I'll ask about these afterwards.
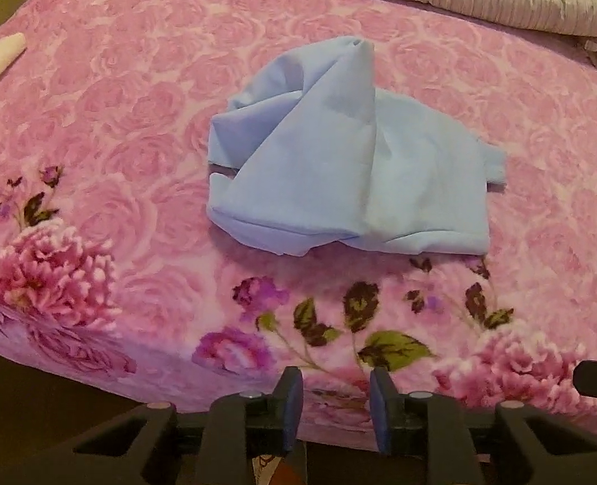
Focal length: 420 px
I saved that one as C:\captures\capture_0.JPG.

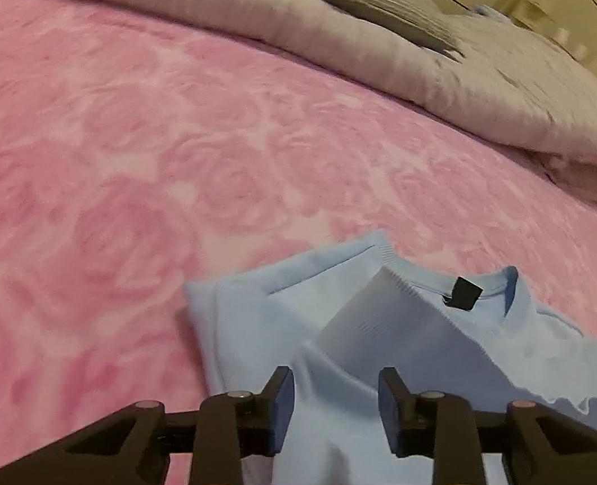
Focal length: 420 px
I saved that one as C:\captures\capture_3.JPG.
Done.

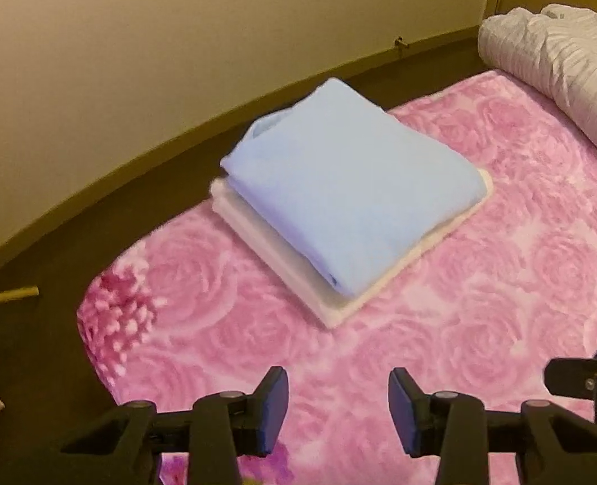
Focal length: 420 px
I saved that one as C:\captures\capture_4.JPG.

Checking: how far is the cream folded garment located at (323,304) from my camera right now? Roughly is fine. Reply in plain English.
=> The cream folded garment located at (323,304) sits 432 millimeters from the camera.
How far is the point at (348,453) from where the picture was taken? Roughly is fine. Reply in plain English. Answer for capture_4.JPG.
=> The z-distance from the camera to the point at (348,453) is 360 millimeters.
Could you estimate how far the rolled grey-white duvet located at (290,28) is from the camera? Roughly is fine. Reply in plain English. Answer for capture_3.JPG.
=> The rolled grey-white duvet located at (290,28) lies at roughly 613 millimeters from the camera.
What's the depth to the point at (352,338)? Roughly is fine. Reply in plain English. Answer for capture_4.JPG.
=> The estimated depth of the point at (352,338) from the camera is 440 millimeters.
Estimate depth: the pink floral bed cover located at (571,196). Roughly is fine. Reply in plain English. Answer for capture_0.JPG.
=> In camera coordinates, the pink floral bed cover located at (571,196) has a depth of 574 millimeters.
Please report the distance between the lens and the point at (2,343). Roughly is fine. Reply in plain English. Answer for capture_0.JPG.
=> The photo places the point at (2,343) at a depth of 615 millimeters.
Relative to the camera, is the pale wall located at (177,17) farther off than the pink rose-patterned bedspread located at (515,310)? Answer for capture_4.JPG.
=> yes
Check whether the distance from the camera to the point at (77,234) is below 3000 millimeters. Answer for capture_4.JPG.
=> yes
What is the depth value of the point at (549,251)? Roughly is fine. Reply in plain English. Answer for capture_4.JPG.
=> The depth of the point at (549,251) is 520 millimeters.
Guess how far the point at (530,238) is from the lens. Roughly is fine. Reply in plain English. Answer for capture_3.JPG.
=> The photo places the point at (530,238) at a depth of 587 millimeters.
